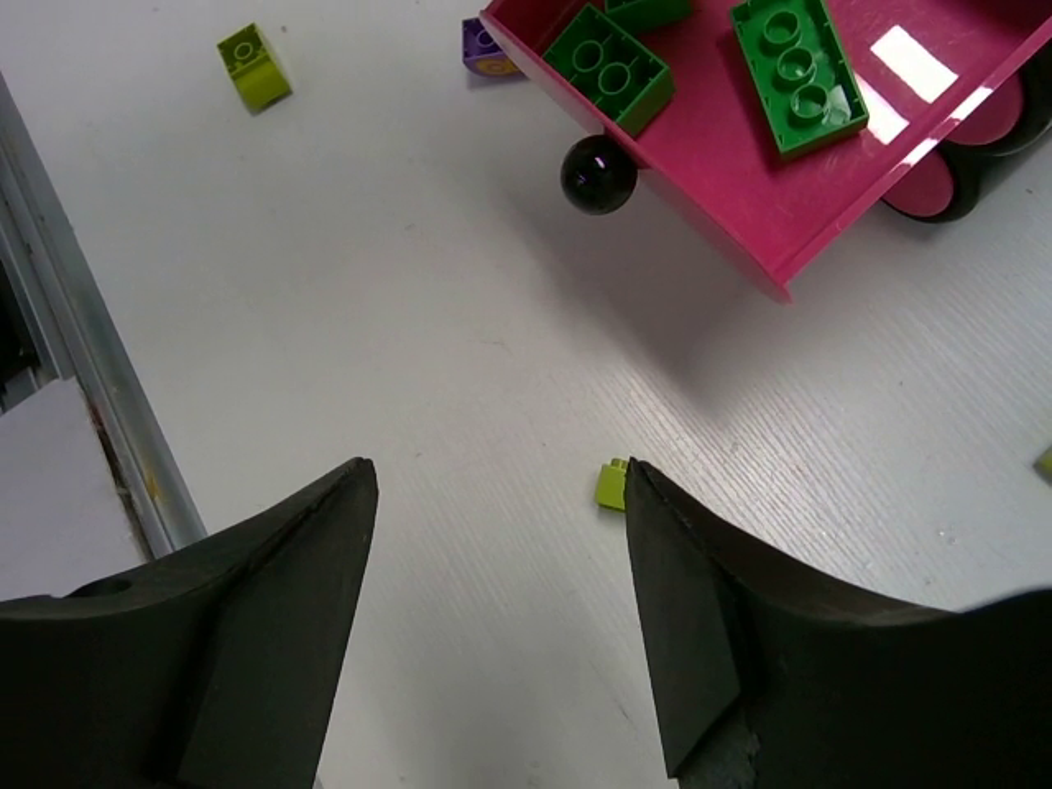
What size is the small lime brick @ 250,61 along its longest edge? Around 2.2 inches.
Jaw opening for the small lime brick @ 250,61? Around 1.2 inches.
Who's closer to the camera, the green lego @ 809,91 or the small lime brick @ 250,61? The green lego.
How far away from the viewer does the purple lego @ 484,56 sit? Around 15.5 inches.
